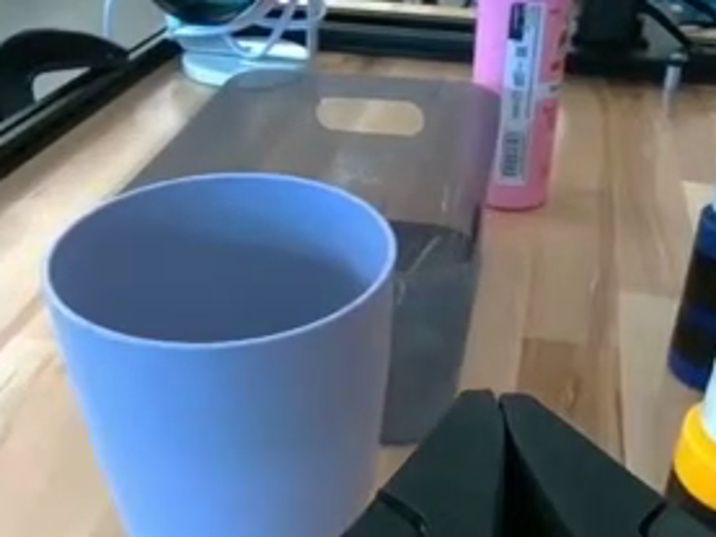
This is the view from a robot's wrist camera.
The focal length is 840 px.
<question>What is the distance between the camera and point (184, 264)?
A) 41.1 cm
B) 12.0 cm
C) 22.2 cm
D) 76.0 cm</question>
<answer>C)</answer>
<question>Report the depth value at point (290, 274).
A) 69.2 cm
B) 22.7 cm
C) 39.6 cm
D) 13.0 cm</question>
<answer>B)</answer>
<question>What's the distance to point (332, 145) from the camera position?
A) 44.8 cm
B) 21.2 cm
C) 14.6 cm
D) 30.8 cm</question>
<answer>A)</answer>
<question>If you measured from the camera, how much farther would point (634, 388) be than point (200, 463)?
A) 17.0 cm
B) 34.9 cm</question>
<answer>A)</answer>
